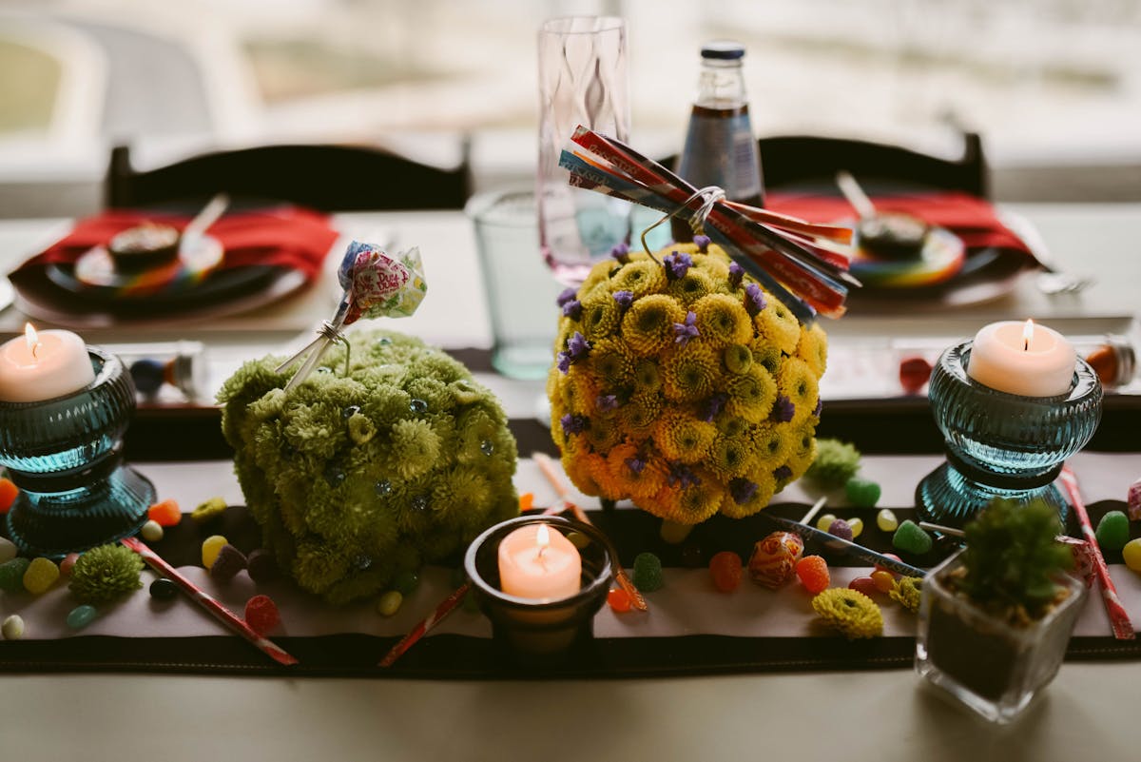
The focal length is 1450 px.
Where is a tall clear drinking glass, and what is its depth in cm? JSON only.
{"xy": [566, 107], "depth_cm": 87.7}
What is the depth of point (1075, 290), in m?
1.005
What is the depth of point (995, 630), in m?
0.672
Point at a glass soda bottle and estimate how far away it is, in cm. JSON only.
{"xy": [721, 133], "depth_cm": 89.5}
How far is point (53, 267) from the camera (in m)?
1.042
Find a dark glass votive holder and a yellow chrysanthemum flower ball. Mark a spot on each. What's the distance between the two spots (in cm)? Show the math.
Dark glass votive holder: pixel (1002, 439), depth ≈ 76.3 cm
Yellow chrysanthemum flower ball: pixel (684, 384), depth ≈ 75.3 cm
Gap in the image plane ≈ 17.1 cm
Depth gap = 76.3 − 75.3 = 1.0 cm
Distance = √(gap in the image plane² + depth gap²) = √(17.1² + 1.0²) = 17.1 cm
